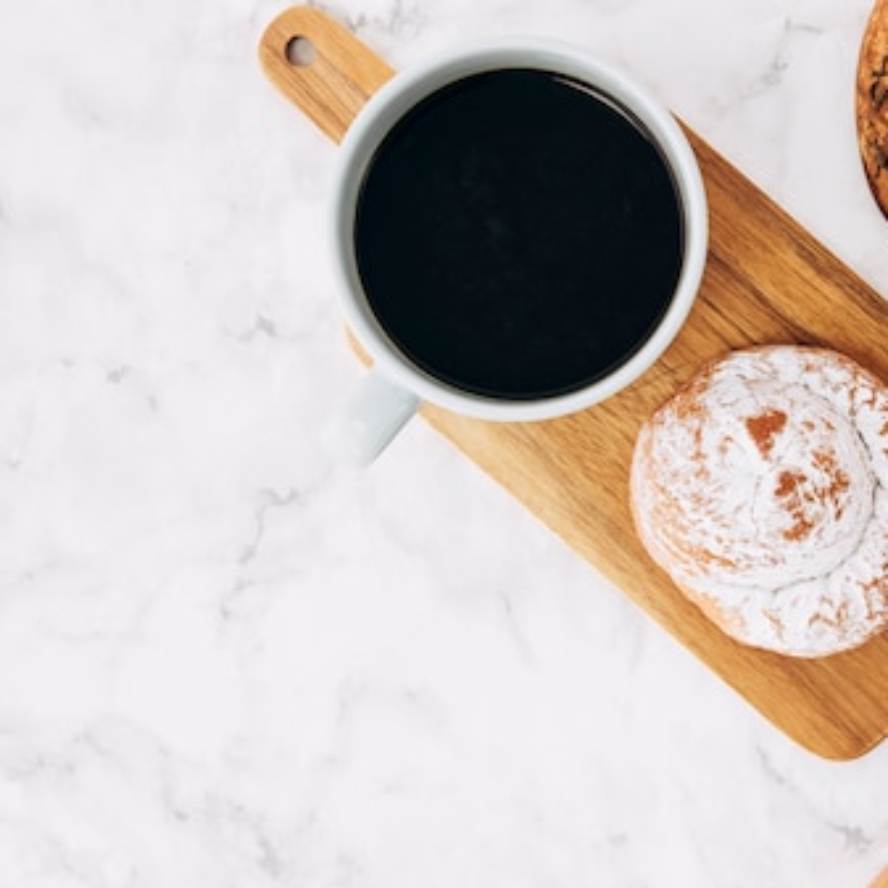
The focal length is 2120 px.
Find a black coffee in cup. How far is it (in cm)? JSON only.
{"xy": [517, 235], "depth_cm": 53.2}
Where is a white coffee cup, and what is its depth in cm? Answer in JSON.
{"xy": [386, 341], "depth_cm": 52.5}
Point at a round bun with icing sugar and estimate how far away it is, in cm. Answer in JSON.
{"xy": [789, 499], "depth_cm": 54.8}
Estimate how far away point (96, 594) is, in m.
0.63
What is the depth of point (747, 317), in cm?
58.0
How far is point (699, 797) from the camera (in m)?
0.62
